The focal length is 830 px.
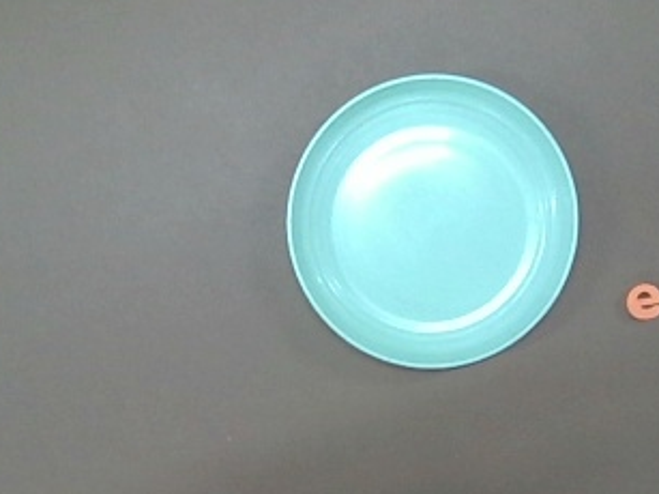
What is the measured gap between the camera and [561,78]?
589mm

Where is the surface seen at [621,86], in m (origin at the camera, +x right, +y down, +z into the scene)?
(0.203, -0.110, 0.588)

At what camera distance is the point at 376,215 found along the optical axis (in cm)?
58.6

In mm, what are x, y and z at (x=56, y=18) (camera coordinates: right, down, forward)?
(-187, -155, 598)

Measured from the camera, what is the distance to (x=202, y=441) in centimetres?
59.9

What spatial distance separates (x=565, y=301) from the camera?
590mm

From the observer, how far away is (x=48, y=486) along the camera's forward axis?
60.3cm

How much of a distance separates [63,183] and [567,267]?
35.6 centimetres

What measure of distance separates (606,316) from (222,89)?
1.034ft

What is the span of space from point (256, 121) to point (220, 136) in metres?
0.028

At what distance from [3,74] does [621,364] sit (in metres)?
0.482

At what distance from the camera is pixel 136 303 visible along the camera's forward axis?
59.9 cm

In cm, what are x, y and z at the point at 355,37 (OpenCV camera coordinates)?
(1.8, -14.2, 59.2)

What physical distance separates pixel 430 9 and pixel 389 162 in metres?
0.108

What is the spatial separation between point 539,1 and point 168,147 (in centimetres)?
27.5

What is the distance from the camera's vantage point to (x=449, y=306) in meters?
0.588

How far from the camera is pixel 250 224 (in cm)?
59.6

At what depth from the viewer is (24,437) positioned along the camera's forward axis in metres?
0.603
